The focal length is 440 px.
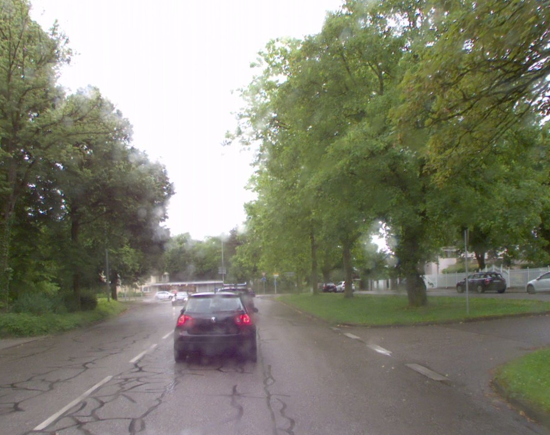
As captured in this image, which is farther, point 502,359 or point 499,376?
point 502,359

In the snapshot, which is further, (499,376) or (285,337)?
(285,337)

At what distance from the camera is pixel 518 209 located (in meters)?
15.3

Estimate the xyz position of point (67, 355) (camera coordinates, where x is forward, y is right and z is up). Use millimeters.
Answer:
(9831, -5115, -3297)

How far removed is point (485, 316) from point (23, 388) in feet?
47.1

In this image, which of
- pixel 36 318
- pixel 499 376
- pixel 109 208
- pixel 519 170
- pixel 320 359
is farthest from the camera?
pixel 109 208

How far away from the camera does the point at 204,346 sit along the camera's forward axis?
8108mm

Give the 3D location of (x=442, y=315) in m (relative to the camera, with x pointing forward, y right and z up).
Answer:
(15.72, 5.79, -3.47)

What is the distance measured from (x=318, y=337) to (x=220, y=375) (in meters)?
5.39

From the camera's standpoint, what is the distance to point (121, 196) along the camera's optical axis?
25.9 meters

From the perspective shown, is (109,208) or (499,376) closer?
(499,376)

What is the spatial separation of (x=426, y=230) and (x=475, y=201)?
8.62 meters

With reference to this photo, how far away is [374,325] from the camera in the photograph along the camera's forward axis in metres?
16.3

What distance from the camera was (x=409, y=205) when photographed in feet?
63.8

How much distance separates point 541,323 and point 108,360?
11.9 meters

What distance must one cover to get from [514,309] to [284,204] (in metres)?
17.6

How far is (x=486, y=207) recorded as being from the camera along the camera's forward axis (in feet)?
52.5

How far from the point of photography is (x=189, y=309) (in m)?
9.67

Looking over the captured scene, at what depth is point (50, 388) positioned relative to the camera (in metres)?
6.13

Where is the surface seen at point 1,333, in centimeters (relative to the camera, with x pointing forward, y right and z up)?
(1495, -1033, -424)

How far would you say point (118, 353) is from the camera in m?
9.72

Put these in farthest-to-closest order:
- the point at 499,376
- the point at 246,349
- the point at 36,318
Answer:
the point at 36,318 > the point at 246,349 > the point at 499,376

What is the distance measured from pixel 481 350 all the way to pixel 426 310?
884 centimetres
